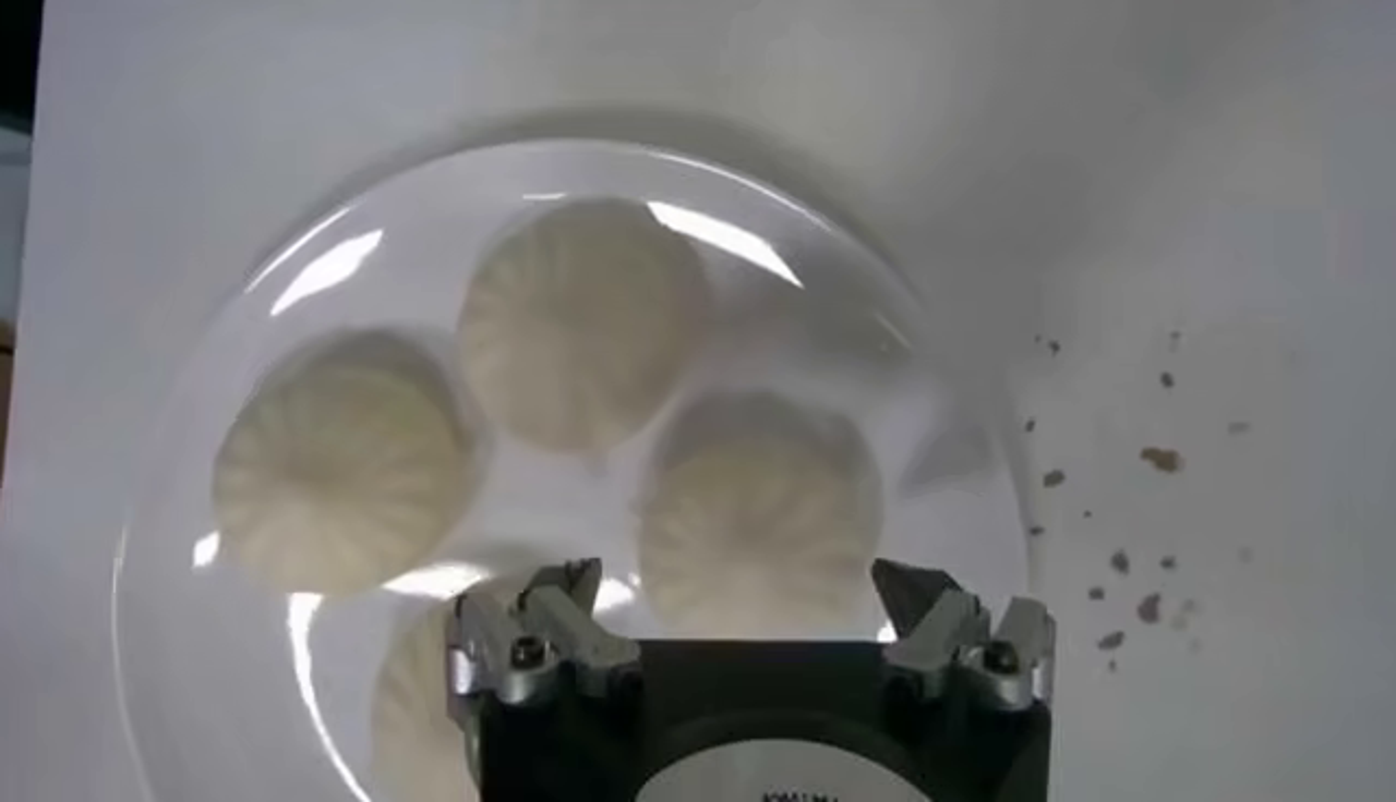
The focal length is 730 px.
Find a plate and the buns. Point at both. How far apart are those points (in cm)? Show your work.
Plate: at (265, 284), depth ≈ 24.9 cm
Buns: at (579, 317), depth ≈ 23.0 cm
Offset across the image ≈ 11.4 cm
Depth offset = 24.9 - 23.0 = 1.9 cm
Distance = √(offset across the image² + depth offset²) = √(11.4² + 1.9²) = 11.6 cm
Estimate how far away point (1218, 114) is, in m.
0.268
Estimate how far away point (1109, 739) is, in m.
0.265
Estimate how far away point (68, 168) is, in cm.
28.2
